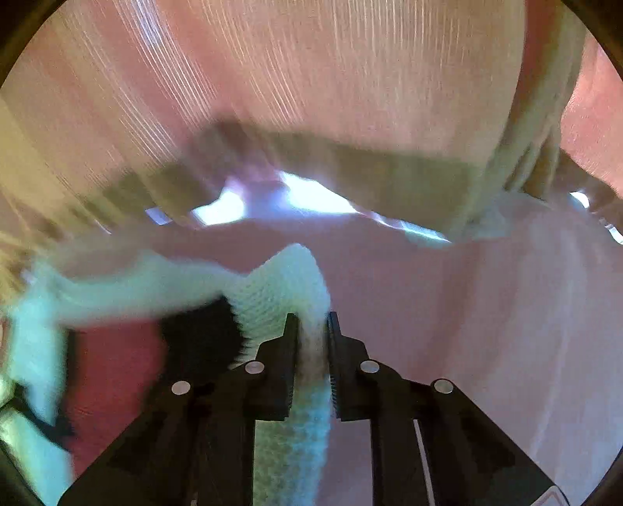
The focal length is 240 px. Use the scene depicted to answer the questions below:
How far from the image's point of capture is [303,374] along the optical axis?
0.340ft

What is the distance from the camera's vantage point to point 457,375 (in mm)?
116

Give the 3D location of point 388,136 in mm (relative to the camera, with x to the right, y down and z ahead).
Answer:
(44, -73, 123)

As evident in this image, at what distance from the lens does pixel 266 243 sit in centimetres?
18.8

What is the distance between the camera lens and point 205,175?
0.575ft

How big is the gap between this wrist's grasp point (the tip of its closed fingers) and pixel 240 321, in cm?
4.4

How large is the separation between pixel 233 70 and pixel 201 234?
0.466 feet

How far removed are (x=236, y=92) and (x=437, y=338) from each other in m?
0.203

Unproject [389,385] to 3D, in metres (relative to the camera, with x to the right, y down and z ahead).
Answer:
(0.025, 0.040, 0.069)

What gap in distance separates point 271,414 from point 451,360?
0.116 meters

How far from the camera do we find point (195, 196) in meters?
0.190

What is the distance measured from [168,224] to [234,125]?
126 mm

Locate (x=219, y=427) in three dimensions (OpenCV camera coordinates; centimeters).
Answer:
(-2.5, 4.4, 5.0)

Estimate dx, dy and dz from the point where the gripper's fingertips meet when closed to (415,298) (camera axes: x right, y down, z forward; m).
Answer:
(0.067, -0.012, 0.021)

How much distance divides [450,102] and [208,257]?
7.92 inches

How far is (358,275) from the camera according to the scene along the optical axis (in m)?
0.165

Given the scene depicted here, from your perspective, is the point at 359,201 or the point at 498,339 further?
the point at 359,201

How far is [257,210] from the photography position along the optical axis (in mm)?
212

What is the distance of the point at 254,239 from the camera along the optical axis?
0.625ft

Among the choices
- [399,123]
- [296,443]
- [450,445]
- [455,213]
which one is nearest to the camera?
[450,445]

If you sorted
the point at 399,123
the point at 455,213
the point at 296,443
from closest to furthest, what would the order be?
the point at 296,443 < the point at 399,123 < the point at 455,213

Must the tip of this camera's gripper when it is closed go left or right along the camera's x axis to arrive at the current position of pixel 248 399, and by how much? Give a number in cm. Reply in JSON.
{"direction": "left", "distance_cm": 2.1}

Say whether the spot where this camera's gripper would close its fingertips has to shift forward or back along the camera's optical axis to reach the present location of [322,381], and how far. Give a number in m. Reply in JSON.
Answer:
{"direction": "back", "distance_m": 0.025}

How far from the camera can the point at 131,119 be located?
11.0 cm

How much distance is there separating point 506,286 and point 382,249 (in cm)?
10.6

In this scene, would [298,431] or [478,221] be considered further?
[478,221]

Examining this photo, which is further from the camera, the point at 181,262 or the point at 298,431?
the point at 181,262
